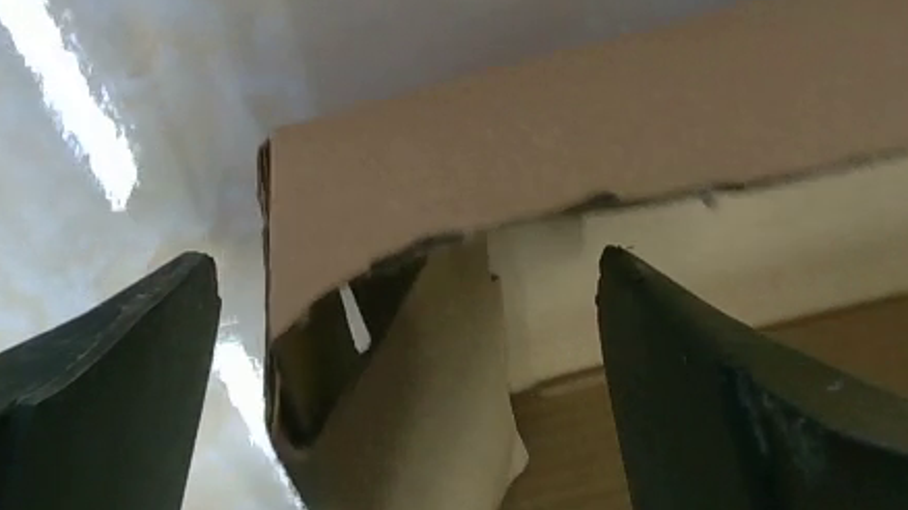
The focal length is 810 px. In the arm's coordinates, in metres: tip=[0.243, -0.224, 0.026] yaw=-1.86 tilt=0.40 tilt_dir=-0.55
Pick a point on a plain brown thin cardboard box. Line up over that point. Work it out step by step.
Plain brown thin cardboard box: at (473, 191)
Where the gripper would land: (403, 271)
Gap right in the picture ≈ 0.007 m
Gap up in the picture ≈ 0.032 m
Picture right, in the arm's axes = (cos(yaw), sin(yaw)) = (cos(-1.86), sin(-1.86)) = (-0.285, -0.958)
Picture up, in the arm's axes = (-sin(yaw), cos(yaw)) = (0.958, -0.285)
Move = gap right * picture right + gap up * picture up = 0.007 * (-0.285, -0.958) + 0.032 * (0.958, -0.285) = (0.029, -0.016) m
Target = tip + move = (0.243, -0.224) + (0.029, -0.016) = (0.272, -0.240) m
Distance to move = sqrt(0.029^2 + (-0.016)^2) = 0.033 m
Lined up to begin with (within 0.02 m)? 0.033 >= 0.02, so no
